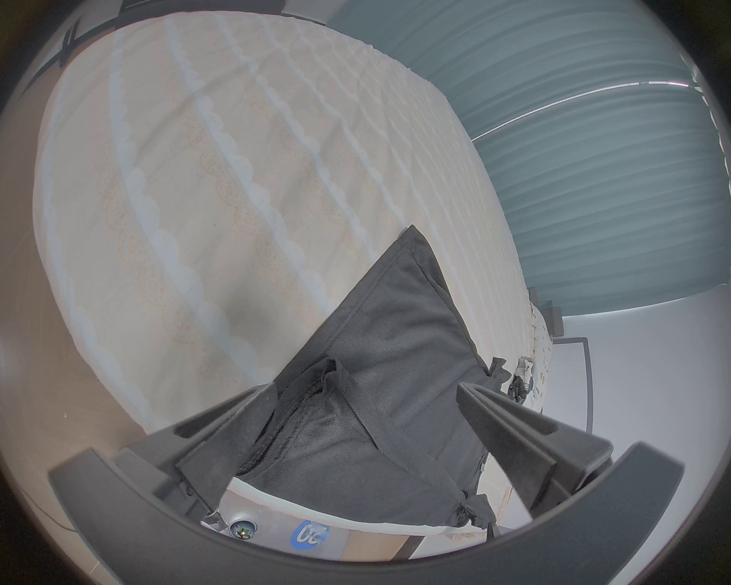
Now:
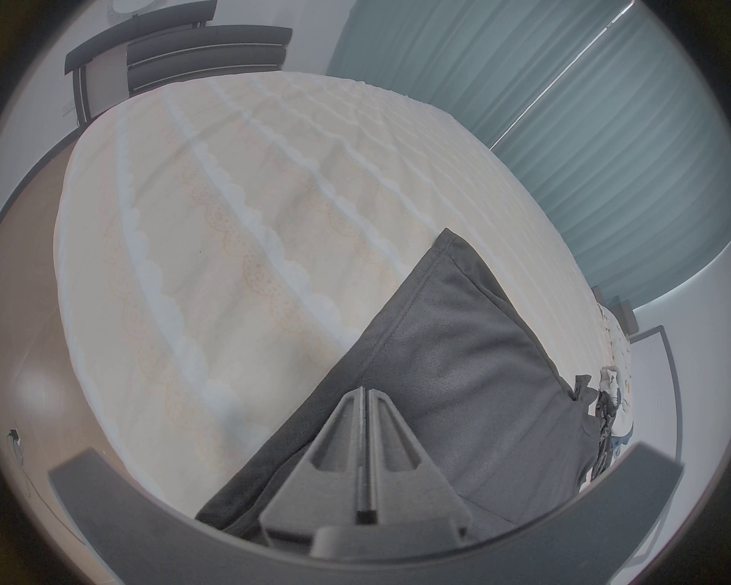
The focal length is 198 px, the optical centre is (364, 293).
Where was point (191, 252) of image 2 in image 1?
[205, 225]
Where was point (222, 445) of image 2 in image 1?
[239, 387]
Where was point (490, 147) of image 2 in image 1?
[473, 139]
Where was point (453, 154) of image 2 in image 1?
[436, 145]
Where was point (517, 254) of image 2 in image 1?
[465, 250]
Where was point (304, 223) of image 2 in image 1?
[303, 207]
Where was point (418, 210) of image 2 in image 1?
[394, 204]
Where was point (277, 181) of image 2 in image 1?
[282, 159]
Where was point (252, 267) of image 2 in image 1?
[262, 244]
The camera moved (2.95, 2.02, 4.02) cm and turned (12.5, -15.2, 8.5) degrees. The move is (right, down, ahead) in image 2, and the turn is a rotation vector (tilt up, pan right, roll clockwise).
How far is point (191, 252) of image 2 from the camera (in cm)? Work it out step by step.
Same point in image 1: (205, 225)
Lens distortion: too large to triangulate
Estimated depth: about 9.7 cm
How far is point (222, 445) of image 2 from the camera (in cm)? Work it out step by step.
Same point in image 1: (239, 387)
Lens distortion: too large to triangulate
Estimated depth: about 6.9 cm
